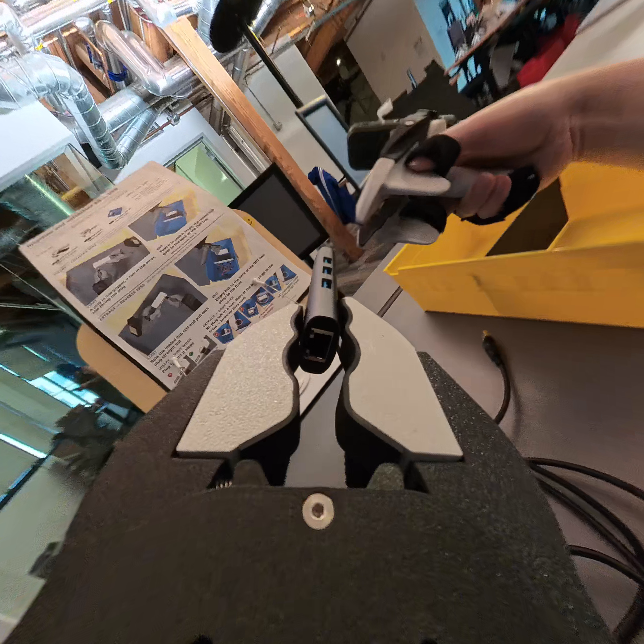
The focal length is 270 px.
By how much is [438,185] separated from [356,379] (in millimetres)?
181

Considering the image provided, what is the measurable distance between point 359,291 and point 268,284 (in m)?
0.307

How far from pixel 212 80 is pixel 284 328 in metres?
3.407

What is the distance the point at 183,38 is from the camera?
236.3 cm

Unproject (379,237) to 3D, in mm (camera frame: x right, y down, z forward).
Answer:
(51, -75, 239)

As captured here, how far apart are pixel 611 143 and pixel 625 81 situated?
36 millimetres

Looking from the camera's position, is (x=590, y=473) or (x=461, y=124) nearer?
(x=590, y=473)

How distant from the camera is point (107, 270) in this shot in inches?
16.78

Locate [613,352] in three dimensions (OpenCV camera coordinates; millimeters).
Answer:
(254, 27, 236)

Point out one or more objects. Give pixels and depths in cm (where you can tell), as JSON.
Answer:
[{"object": "grey table", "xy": [575, 400], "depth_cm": 22.9}, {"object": "yellow bin", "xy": [522, 278], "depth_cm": 26.8}, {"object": "printed instruction sheet", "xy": [157, 271], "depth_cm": 43.3}, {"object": "slim grey USB hub", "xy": [319, 334], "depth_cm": 11.2}, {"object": "loose black cable plug", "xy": [489, 345]}]

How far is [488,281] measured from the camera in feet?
0.989

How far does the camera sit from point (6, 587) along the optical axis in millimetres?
2111

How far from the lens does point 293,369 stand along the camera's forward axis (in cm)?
10.3

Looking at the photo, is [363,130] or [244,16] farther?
[244,16]

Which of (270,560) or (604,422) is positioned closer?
(270,560)

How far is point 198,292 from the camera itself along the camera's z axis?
1.438 ft

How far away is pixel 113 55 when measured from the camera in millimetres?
2511

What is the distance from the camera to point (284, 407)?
0.241 ft
